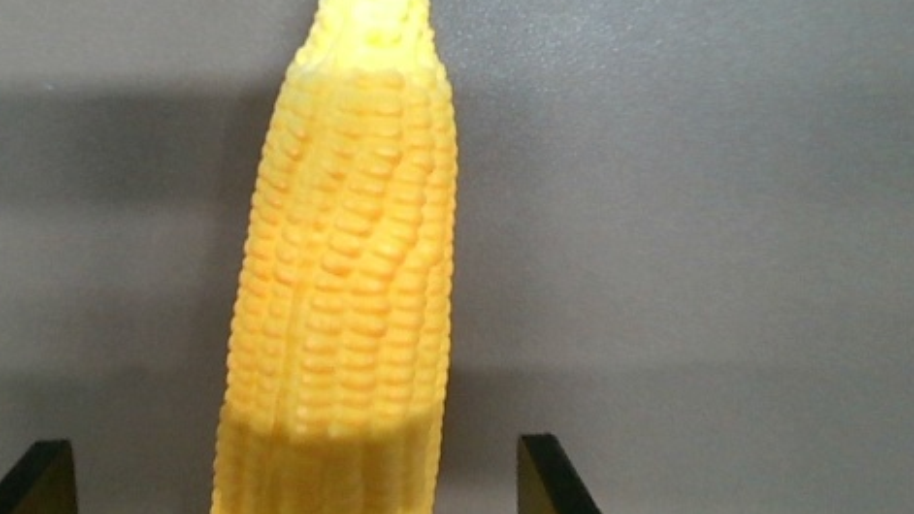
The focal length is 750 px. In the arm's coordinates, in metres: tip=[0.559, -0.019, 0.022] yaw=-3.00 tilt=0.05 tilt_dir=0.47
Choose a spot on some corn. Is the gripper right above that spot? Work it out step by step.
Corn: pixel (340, 326)
Spot straight below the gripper: (298, 448)
Gap right in the picture ≈ 0.010 m
Gap up in the picture ≈ 0.035 m
Picture right, in the arm's axes = (cos(yaw), sin(yaw)) = (cos(-3.00), sin(-3.00)) = (-0.990, -0.141)
Picture up, in the arm's axes = (-sin(yaw), cos(yaw)) = (0.141, -0.990)
Move = gap right × picture right + gap up × picture up = 0.010 × (-0.990, -0.141) + 0.035 × (0.141, -0.990) = (-0.005, -0.036) m
New position = tip + move = (0.559, -0.019) + (-0.005, -0.036) = (0.554, -0.055) m
Length of the move = √((-0.005)² + (-0.036)²) = 0.036 m
Lined up (within 0.02 m)? 0.036 ≥ 0.02, so no
